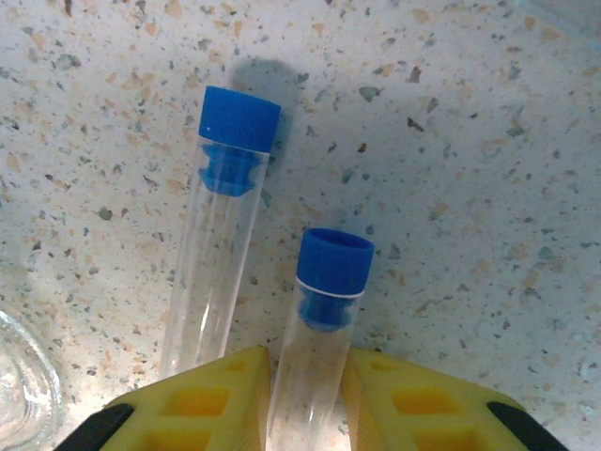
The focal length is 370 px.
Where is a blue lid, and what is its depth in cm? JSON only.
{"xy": [237, 119], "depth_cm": 7.2}
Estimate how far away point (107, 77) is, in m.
0.086
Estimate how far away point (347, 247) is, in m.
0.077
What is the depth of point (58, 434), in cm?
10.9
